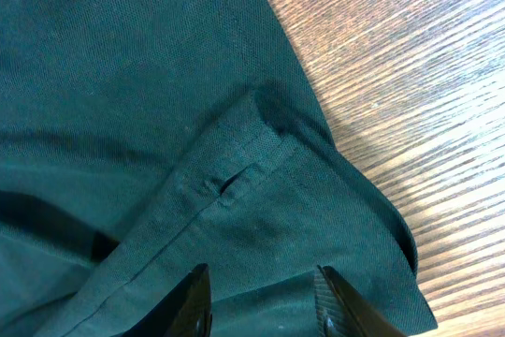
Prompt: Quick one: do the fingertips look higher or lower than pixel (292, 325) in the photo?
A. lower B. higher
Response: B. higher

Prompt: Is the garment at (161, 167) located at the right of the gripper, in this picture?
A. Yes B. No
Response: B. No

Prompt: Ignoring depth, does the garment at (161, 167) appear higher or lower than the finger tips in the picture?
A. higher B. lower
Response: A. higher

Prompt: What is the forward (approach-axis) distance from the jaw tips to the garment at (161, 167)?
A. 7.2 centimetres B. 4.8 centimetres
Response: A. 7.2 centimetres

